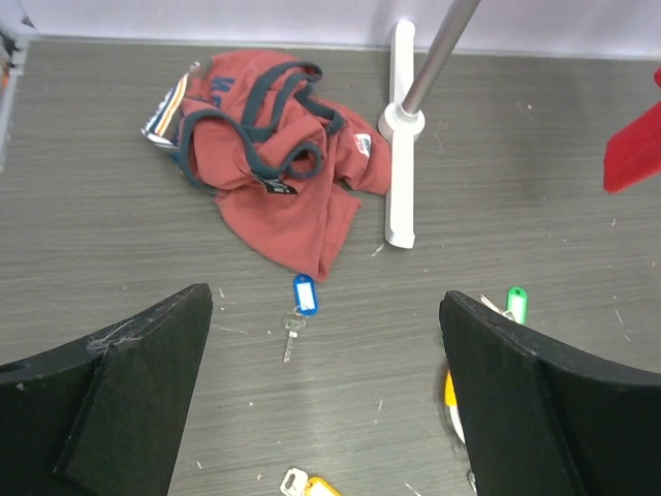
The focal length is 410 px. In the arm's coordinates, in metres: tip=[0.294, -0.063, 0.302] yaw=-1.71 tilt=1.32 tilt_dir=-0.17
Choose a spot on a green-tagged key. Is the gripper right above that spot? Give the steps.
Green-tagged key: at (517, 299)
Where the gripper would land: (291, 385)
Error right in the picture ≈ 0.264 m
Error up in the picture ≈ 0.103 m
Picture right, in the arm's axes = (cos(yaw), sin(yaw)) = (cos(-1.71), sin(-1.71)) = (-0.139, -0.990)
Picture up, in the arm's axes = (-sin(yaw), cos(yaw)) = (0.990, -0.139)
Move = error right * picture right + error up * picture up = 0.264 * (-0.139, -0.990) + 0.103 * (0.990, -0.139) = (0.065, -0.276) m
Goal = tip + move = (0.294, -0.063) + (0.065, -0.276) = (0.359, -0.339) m
Distance to move = sqrt(0.065^2 + (-0.276)^2) = 0.284 m
Lined up (within 0.02 m)? 0.284 >= 0.02, so no
